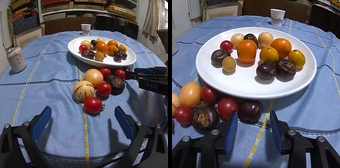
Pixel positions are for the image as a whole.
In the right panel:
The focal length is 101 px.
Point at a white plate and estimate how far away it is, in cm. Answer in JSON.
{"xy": [247, 89], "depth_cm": 16.4}
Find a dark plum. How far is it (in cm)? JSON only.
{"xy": [251, 109], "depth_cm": 12.6}
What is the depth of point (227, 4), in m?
0.988
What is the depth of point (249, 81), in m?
0.175
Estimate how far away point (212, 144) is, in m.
0.061
